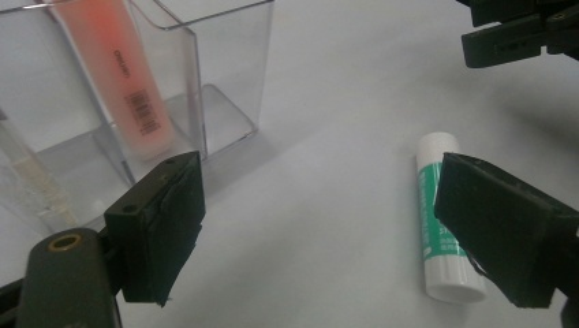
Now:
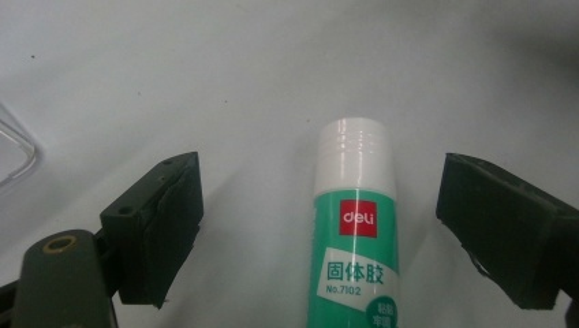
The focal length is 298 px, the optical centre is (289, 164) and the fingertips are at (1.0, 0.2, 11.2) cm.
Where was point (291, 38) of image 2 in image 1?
[387, 89]
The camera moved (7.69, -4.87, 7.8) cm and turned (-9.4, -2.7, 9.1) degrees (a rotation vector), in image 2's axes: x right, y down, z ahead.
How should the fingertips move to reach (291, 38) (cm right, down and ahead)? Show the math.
Match in image 1: (387, 89)
Lens distortion: small
Without the rotation = (387, 89) rotated by (9.4, 2.7, -9.1) degrees = (391, 15)
Parallax in x = 391 − 291 = 100 px
Pixels from centre = 391 − 289 = 102 px
Depth = (focal length × move right − pixels from centre × move ahead) ÷ parallax = (298 × 7.69 − 102 × 7.8) ÷ 100 = (2291.62 − 795.6) ÷ 100 = 1496.02 ÷ 100 = 15.0 cm
Right of the camera = (x − centre x) × depth ÷ focal length = (291 − 289) × 15.0 ÷ 298 = 0.1 cm
Down from the camera = (y − centre y) × depth ÷ focal length = (38 − 164) × 15.0 ÷ 298 = -6.3 cm
From the fingertips = (right, down, depth) − fingertips = (0.1, -6.3, 15.0) − (1.0, 0.2, 11.2) = (-0.9, -6.5, 3.8) cm
Would the fingertips close on that exact spot? no
